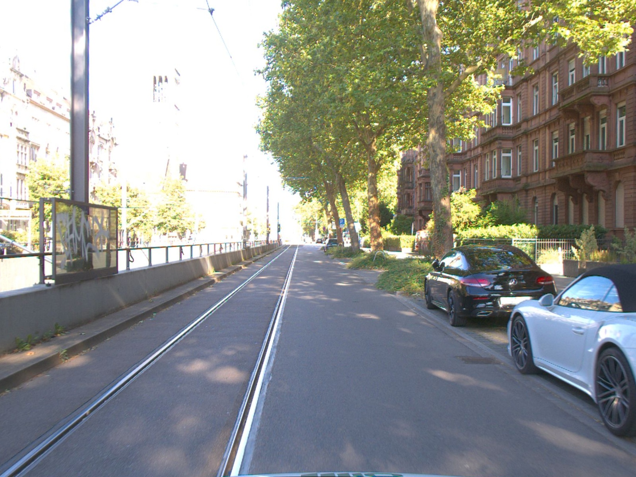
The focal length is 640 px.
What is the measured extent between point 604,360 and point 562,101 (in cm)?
3742

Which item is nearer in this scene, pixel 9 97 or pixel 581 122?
pixel 581 122

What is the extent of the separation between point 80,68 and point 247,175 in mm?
32047

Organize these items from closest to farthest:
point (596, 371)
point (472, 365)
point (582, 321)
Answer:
point (596, 371)
point (582, 321)
point (472, 365)

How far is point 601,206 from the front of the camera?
34754 millimetres

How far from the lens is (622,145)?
32.4m

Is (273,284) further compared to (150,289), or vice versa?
(273,284)

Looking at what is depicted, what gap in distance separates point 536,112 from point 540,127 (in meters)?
2.54

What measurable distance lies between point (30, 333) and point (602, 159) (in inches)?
1241

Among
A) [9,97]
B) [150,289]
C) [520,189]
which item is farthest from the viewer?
[9,97]

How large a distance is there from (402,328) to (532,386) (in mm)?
4344

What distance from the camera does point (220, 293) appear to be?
18.0 metres

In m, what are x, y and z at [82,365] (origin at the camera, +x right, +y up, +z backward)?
(-2.84, -1.47, -7.75)

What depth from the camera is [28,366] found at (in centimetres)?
701

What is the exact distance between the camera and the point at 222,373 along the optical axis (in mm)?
7227

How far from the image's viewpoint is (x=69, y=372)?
7.35m

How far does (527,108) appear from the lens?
151ft

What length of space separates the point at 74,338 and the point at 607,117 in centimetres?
3156

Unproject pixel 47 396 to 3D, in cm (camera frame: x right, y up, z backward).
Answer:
(-263, -146, -624)

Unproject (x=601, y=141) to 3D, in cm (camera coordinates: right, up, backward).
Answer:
(1541, 502, -3493)

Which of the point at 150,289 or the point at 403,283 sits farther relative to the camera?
the point at 403,283

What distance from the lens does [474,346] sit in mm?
9637

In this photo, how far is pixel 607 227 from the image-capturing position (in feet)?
110
